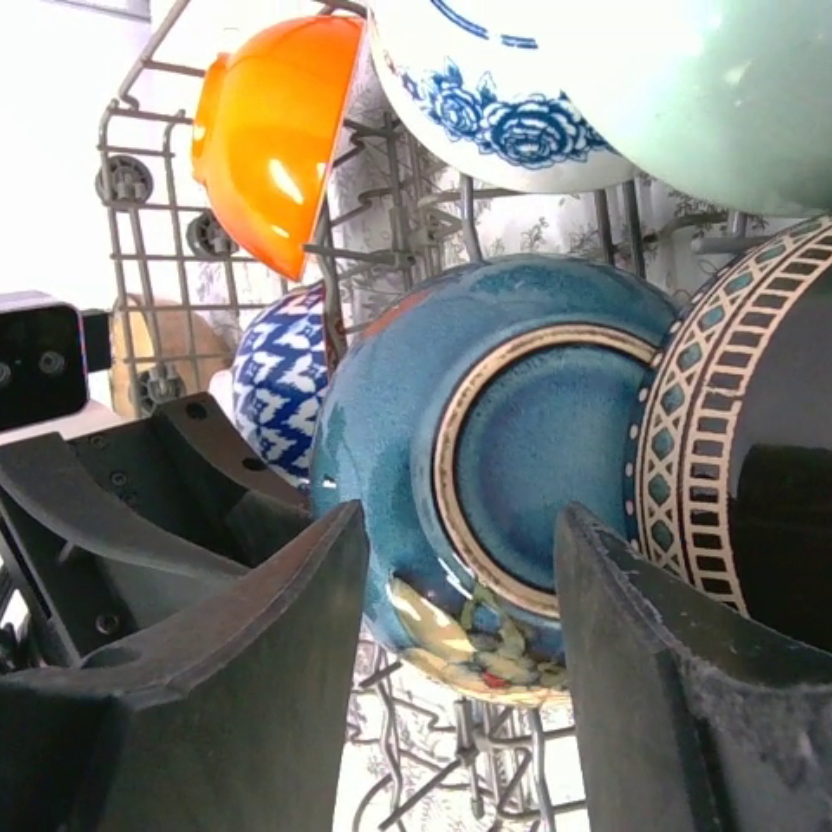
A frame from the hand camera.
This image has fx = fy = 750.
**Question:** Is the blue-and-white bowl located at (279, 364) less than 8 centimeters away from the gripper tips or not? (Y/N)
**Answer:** N

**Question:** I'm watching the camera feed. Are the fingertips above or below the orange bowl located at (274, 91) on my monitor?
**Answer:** below

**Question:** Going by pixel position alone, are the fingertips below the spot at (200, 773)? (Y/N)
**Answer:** N

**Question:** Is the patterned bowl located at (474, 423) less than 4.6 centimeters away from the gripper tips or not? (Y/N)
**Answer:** Y

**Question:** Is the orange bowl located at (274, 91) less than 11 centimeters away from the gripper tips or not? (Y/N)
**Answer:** N

